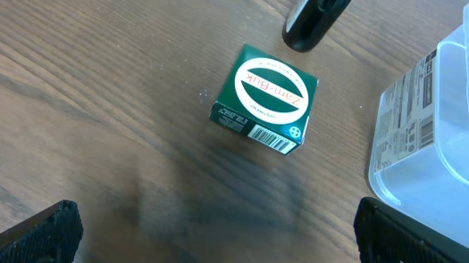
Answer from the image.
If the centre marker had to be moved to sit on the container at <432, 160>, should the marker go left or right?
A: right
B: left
A
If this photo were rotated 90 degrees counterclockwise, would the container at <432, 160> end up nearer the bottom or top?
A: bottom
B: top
B
